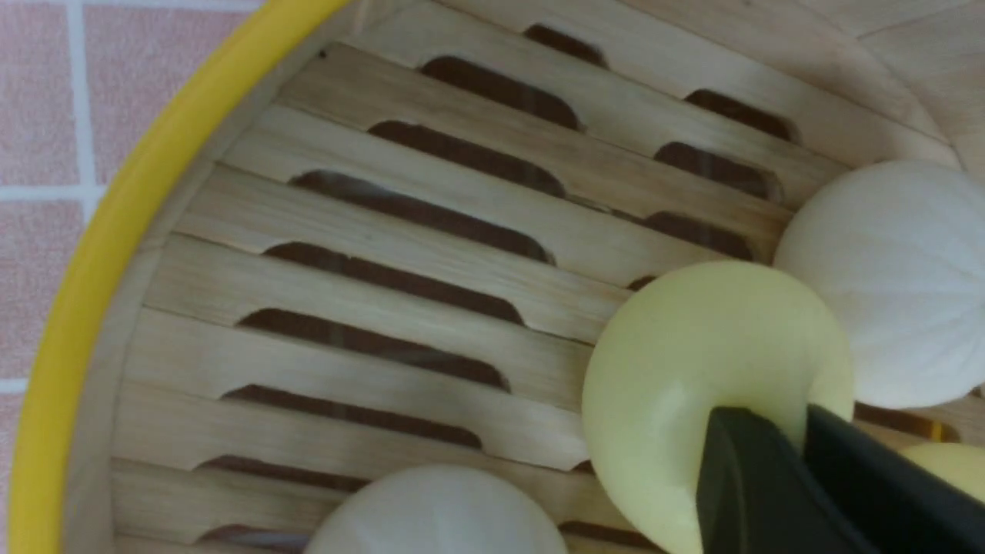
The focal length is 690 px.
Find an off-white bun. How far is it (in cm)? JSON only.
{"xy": [886, 270], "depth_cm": 13.7}
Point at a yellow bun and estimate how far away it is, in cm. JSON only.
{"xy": [692, 362], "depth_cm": 11.0}
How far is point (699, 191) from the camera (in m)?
0.16
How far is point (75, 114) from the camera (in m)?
0.14
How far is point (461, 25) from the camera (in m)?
0.14
